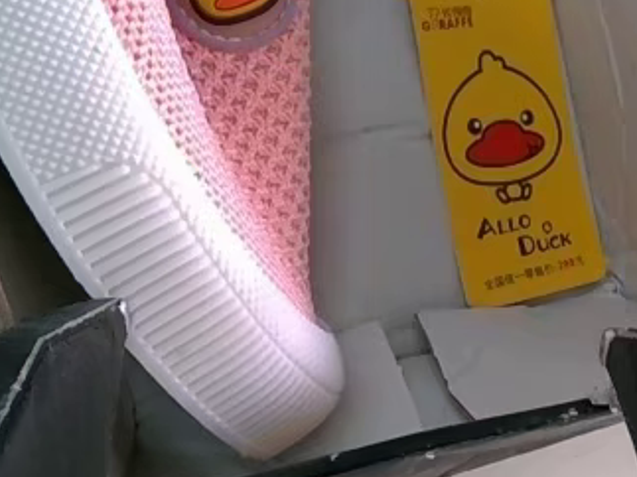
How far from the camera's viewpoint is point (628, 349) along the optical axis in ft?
0.320

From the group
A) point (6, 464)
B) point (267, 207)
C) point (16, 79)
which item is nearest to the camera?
point (6, 464)

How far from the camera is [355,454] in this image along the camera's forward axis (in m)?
0.110

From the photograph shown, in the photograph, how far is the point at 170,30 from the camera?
12.6 centimetres

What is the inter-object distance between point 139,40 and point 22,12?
0.059 feet

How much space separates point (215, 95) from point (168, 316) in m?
0.050

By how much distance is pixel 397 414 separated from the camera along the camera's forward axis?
0.142 m

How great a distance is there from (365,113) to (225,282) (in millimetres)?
77

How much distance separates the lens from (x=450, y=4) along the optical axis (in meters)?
0.186

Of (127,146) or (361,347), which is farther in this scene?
(361,347)

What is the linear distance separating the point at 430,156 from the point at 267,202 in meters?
0.054

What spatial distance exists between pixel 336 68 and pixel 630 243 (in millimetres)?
80

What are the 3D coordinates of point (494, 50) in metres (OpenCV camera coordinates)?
(0.041, -0.044, 0.188)

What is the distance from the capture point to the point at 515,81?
0.189m

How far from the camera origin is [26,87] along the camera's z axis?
0.100 metres

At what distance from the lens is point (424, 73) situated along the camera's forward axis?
0.182 m

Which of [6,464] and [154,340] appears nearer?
[6,464]

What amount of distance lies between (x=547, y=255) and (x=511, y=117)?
3.4 centimetres

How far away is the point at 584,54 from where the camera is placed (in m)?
0.187

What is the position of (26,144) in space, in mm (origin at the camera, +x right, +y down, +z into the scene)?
(-37, -12, 100)

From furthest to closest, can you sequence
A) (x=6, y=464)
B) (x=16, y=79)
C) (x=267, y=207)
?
1. (x=267, y=207)
2. (x=16, y=79)
3. (x=6, y=464)

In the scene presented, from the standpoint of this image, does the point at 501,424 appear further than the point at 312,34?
No

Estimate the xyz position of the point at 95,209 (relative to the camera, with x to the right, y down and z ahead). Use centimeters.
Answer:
(-2.9, -0.4, 10.2)
